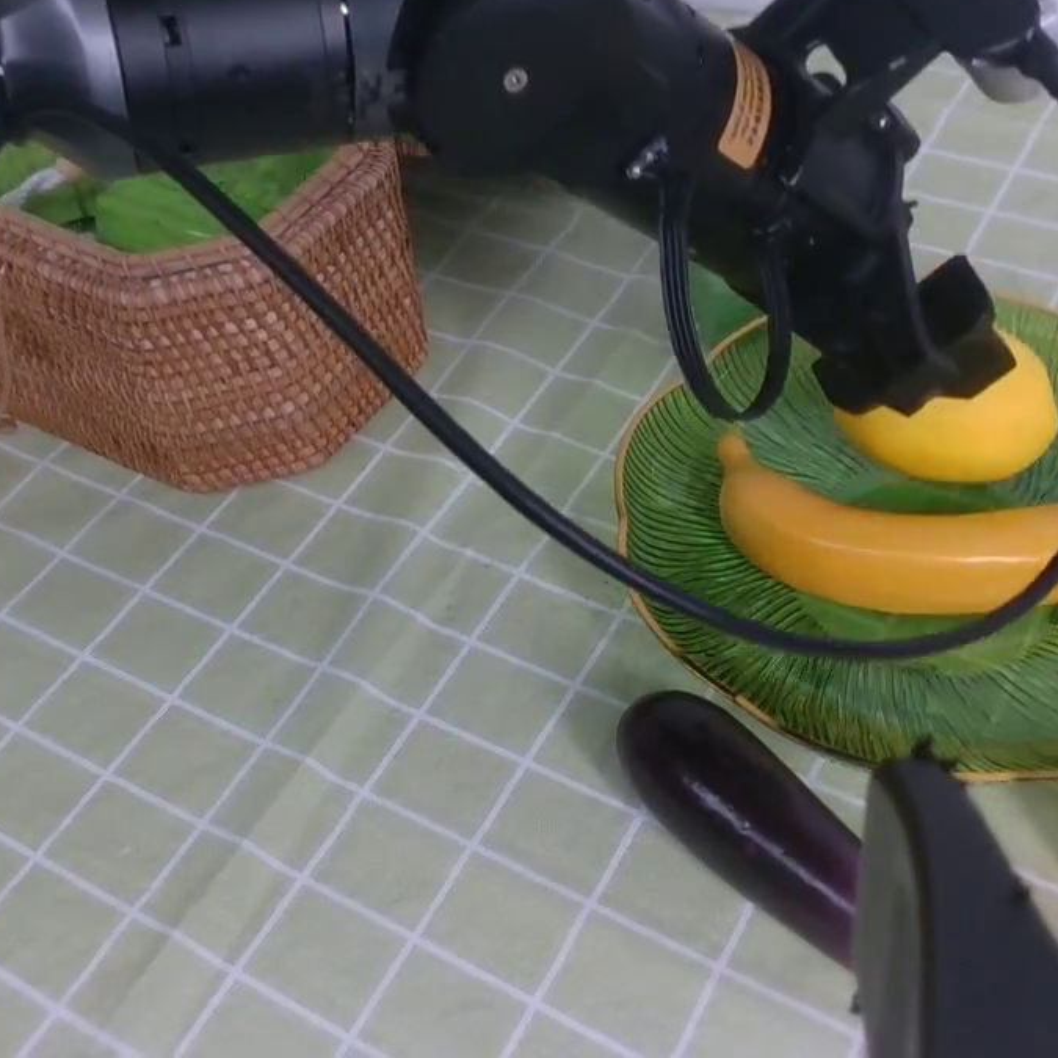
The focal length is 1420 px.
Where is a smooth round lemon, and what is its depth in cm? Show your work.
Position in the image: (966, 441)
Edges: (883, 464), (1050, 381)
Span in pixels = sqrt((1050 - 883)^2 + (464 - 381)^2) = 186 px
Actual span ≈ 6.5 cm
Distance = focal length * actual span / span in pixels = 1420 * 6.5 / 186 = 49.6 cm
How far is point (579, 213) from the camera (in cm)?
77.8
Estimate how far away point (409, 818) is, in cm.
53.2
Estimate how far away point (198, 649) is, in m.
0.599
